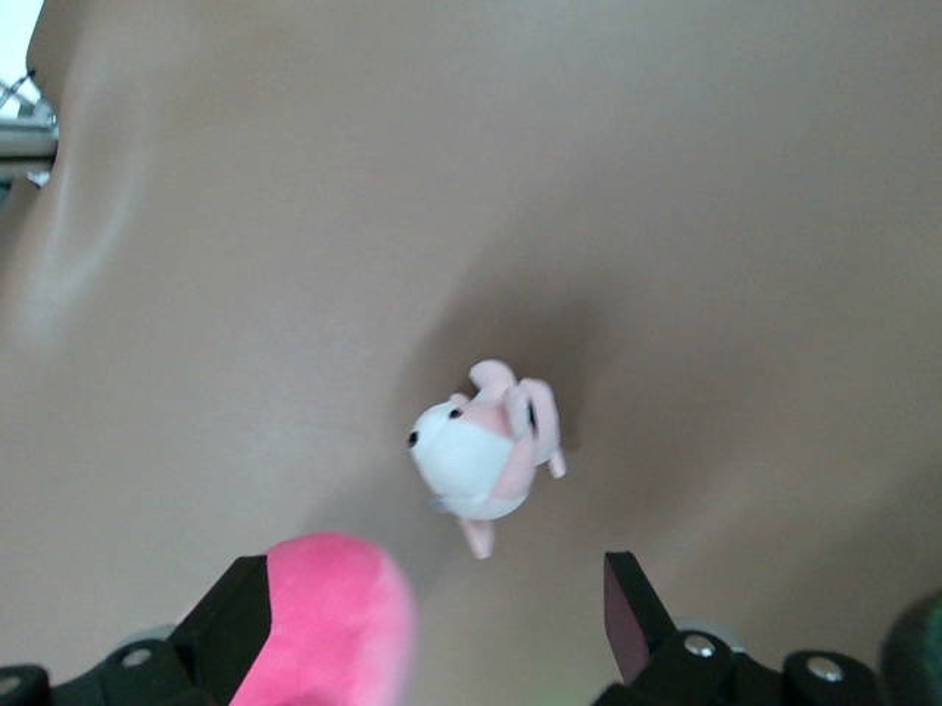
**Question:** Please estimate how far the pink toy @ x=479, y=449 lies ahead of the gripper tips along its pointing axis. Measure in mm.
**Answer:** approximately 311 millimeters

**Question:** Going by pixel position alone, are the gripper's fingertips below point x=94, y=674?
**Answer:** no

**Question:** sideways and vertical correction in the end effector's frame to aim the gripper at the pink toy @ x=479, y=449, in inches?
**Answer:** right 0.7 inches / down 2.2 inches

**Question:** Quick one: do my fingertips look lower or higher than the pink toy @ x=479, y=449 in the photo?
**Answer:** lower

